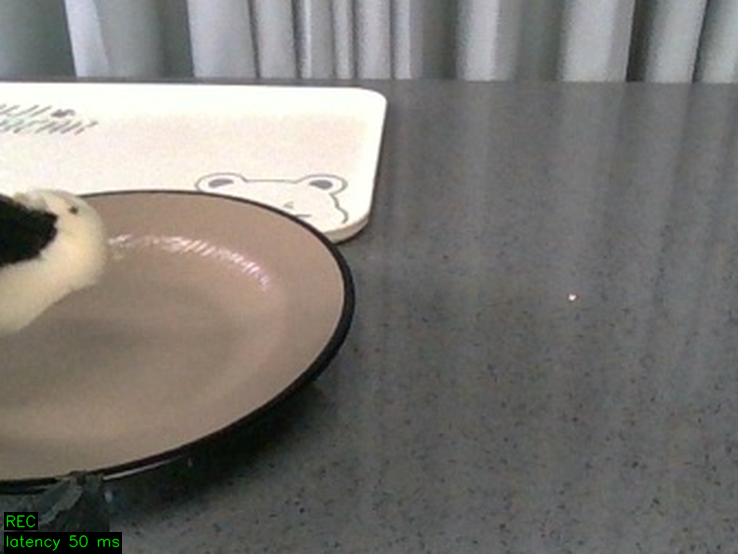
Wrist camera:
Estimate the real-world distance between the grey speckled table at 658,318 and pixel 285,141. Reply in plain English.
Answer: Looks like 32.7 cm.
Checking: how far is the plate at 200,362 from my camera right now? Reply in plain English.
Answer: 37.7 cm, roughly.
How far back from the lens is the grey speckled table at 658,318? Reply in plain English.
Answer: About 44.2 cm from the camera.
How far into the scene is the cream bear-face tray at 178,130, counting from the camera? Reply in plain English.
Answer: Around 67.9 cm.
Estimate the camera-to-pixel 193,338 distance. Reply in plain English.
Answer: Approximately 39.2 cm.
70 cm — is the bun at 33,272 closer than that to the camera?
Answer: Yes
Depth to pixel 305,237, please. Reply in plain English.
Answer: It's roughly 42.1 cm from the lens.
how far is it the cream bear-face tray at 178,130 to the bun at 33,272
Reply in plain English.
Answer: 36.5 cm
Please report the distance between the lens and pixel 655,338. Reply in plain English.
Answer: Close to 42.6 cm.
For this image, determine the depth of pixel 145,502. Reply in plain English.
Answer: Looks like 32.9 cm.
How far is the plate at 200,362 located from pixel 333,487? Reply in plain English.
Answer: That's roughly 8.5 cm.
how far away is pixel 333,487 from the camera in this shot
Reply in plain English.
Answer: I'd estimate 33.5 cm.
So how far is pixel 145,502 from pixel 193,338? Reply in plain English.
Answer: Looks like 8.6 cm.
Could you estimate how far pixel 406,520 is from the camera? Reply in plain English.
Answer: I'd estimate 31.9 cm.
